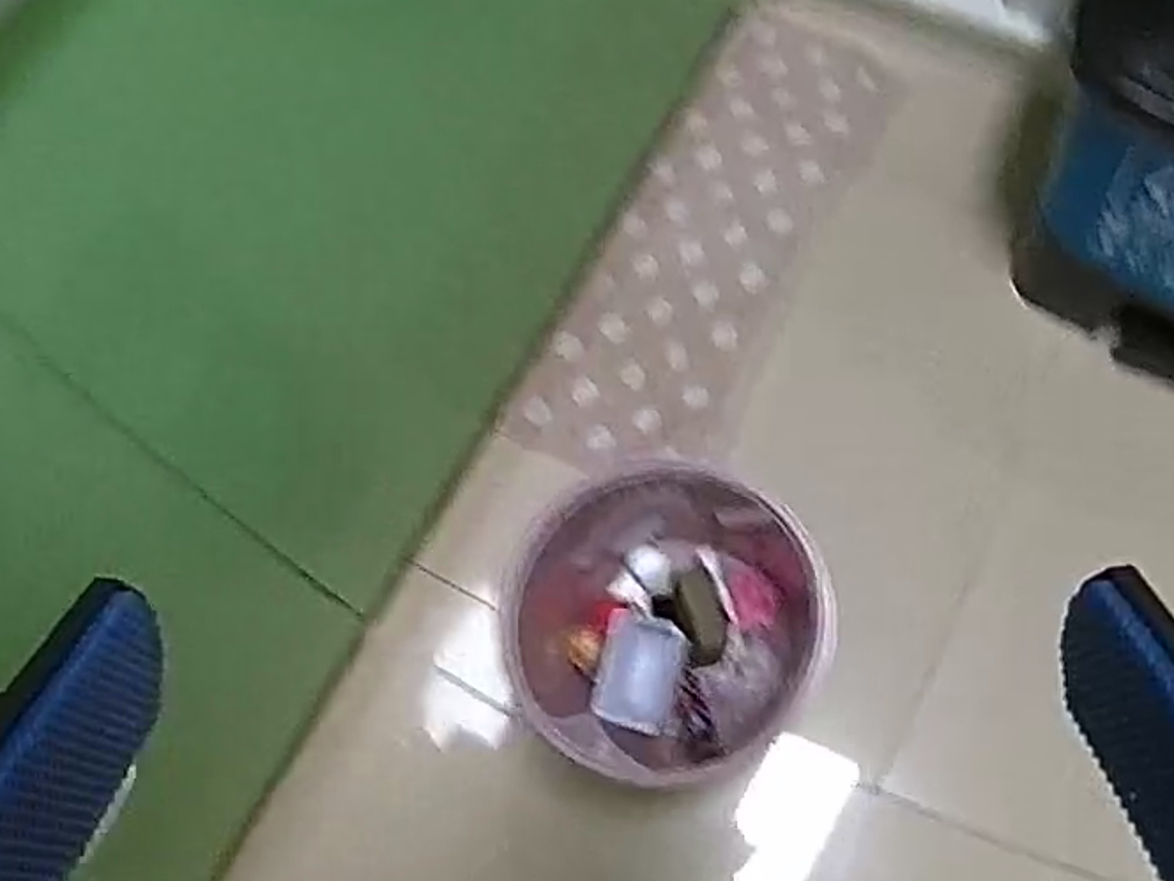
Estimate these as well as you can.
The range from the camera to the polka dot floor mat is 1077 mm.
